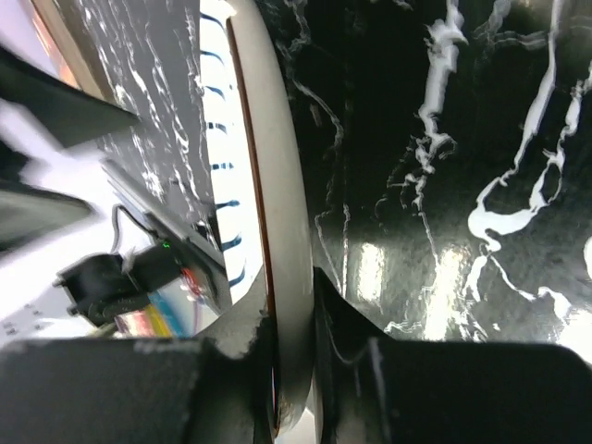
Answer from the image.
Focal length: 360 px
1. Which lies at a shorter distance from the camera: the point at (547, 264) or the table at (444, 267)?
The point at (547, 264), by the look of it.
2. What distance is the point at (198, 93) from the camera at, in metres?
0.275m from the camera.
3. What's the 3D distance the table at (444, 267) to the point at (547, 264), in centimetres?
Estimated: 4.5cm.
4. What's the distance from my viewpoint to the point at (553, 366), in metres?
Estimated at 0.032m.
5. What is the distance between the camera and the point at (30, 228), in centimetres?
I'd estimate 20.3cm.
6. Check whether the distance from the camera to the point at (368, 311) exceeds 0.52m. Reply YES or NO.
NO.
